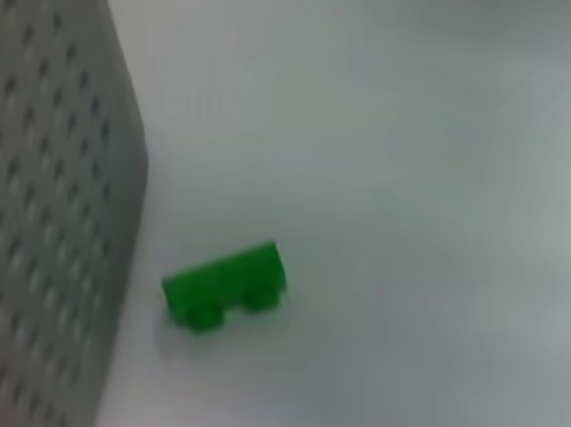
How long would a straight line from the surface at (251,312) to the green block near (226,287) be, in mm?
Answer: Around 16 mm.
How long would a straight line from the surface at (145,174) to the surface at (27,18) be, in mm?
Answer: Around 99 mm.
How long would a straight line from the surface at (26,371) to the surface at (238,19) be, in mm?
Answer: Around 151 mm.
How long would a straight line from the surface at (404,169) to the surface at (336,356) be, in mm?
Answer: Around 60 mm.
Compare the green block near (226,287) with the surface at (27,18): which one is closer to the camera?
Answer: The surface at (27,18).
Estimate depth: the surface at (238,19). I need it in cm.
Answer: Around 30.5 cm.
